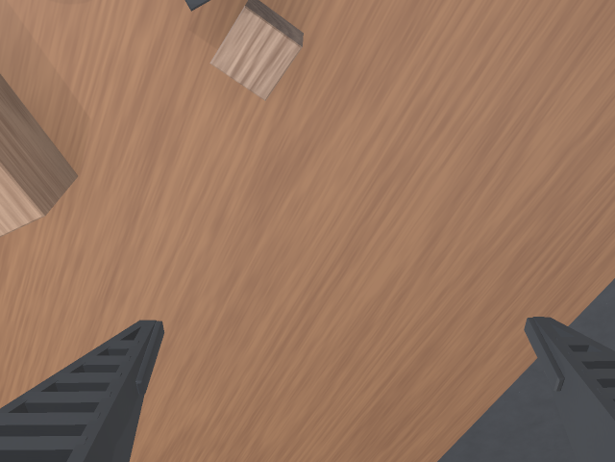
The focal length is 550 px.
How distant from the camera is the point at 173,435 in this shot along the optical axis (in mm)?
496

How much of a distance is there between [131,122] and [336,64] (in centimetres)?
13.1

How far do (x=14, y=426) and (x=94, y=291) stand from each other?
1.022 feet

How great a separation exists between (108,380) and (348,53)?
0.801 feet

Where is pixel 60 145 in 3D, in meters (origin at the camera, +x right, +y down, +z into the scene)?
(-0.157, -0.054, 0.351)

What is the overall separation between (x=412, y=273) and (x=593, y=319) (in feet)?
4.622

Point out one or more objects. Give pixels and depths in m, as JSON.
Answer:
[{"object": "block", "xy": [258, 48], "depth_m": 0.284}]

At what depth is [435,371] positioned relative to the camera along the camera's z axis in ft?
1.476

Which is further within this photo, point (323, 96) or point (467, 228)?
point (467, 228)

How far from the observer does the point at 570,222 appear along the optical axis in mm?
376

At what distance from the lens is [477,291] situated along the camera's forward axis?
0.407 metres

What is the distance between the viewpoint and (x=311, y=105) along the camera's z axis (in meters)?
0.335

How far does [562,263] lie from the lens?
0.393 meters

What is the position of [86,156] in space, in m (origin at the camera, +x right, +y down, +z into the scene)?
(-0.142, -0.048, 0.354)

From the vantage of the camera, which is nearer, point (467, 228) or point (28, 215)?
point (28, 215)

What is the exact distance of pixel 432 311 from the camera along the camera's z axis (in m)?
0.418

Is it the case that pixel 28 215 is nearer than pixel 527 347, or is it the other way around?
pixel 28 215

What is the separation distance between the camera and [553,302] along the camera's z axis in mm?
412
